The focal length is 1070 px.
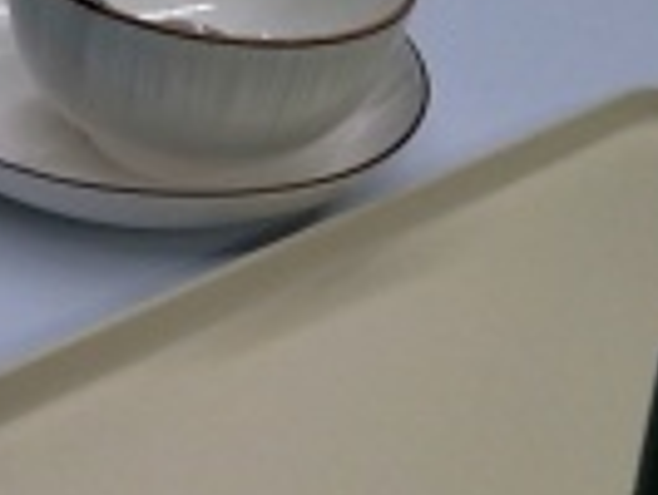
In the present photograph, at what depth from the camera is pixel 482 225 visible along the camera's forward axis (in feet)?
1.156

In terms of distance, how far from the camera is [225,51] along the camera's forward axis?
0.266 metres

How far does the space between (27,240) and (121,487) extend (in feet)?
0.311

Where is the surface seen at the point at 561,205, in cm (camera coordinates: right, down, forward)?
(7.0, -1.2, 37.2)

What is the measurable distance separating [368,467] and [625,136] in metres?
0.202

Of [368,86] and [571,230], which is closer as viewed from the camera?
[368,86]

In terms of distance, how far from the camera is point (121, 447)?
0.242 m

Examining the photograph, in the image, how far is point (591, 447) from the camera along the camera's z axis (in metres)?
0.286

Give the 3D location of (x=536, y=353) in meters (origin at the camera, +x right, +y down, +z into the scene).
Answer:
(0.053, 0.029, 0.309)

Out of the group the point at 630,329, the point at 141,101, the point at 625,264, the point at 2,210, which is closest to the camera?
the point at 141,101

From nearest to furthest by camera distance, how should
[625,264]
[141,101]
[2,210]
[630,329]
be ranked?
[141,101], [2,210], [630,329], [625,264]

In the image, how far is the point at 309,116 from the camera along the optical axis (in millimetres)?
295

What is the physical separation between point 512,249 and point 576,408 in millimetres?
64

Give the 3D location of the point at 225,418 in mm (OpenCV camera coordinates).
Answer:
(-25, 41, 258)

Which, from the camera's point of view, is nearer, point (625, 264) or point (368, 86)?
point (368, 86)

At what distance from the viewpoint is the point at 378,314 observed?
1.000 feet

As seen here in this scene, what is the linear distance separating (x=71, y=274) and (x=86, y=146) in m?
0.055

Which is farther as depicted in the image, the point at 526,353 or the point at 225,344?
the point at 526,353

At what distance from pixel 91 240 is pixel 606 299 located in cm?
14.8

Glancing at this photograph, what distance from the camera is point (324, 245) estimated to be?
309 millimetres

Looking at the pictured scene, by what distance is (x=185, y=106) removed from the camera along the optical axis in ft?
0.904

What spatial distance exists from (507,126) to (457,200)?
0.069m

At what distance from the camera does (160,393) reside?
259 mm
